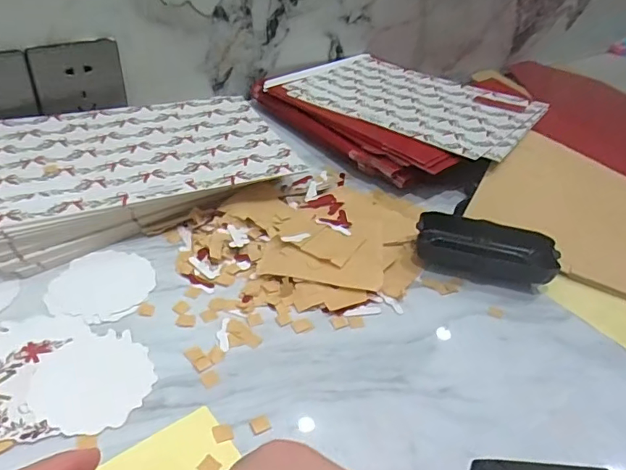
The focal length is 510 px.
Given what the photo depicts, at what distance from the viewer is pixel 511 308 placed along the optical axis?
388mm

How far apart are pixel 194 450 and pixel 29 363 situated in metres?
0.119

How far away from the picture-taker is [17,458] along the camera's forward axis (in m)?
0.266

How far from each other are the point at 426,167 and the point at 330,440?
0.277m

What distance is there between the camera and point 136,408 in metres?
0.296

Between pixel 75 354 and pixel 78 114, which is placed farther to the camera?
pixel 78 114

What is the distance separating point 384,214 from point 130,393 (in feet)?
0.866

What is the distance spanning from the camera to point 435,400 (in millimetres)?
318

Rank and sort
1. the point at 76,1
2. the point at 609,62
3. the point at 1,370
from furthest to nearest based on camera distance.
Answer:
the point at 609,62
the point at 76,1
the point at 1,370

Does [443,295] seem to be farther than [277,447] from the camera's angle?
Yes

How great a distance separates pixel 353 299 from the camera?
14.85 inches

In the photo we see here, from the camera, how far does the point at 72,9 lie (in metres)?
0.475

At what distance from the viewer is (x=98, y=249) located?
1.313 feet

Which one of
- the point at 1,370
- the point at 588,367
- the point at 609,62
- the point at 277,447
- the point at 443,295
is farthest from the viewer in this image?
the point at 609,62

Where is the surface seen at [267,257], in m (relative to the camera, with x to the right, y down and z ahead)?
(-0.036, 0.017, 0.398)

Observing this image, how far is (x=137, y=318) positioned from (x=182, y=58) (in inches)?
13.33

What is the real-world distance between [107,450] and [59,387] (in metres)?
0.053

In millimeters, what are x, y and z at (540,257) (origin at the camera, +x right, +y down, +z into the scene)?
(186, 18, 413)

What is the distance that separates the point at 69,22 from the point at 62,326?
0.304m

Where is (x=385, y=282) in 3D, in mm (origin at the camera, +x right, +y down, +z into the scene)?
(56, 37, 392)

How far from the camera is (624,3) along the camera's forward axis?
1093 mm

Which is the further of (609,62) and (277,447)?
(609,62)

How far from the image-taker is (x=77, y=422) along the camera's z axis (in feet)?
0.932
